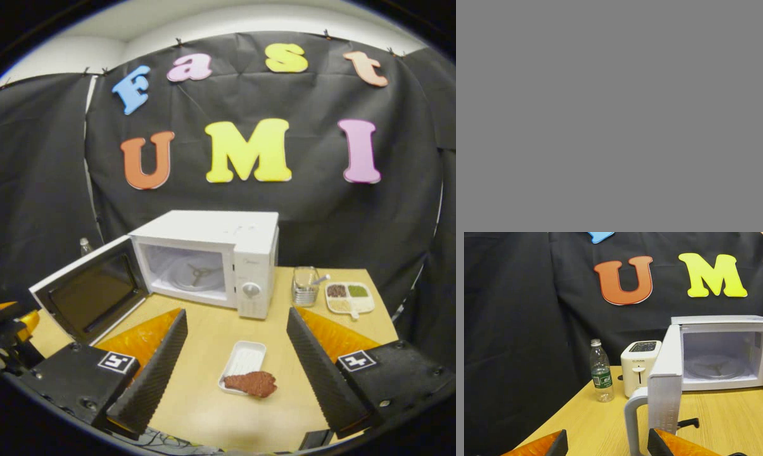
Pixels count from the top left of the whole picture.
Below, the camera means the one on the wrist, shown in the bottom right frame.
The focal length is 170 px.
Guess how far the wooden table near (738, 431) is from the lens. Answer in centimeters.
Approximately 24.4 cm.

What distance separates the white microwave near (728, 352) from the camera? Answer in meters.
I'd estimate 0.540 m.

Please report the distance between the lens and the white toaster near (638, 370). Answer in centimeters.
Estimated at 44.5 cm.

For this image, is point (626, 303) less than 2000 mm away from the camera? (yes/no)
yes

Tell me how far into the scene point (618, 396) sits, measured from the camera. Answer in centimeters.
Its depth is about 51.5 cm.

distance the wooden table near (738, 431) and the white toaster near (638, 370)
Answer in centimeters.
Roughly 32.0 cm in a straight line.

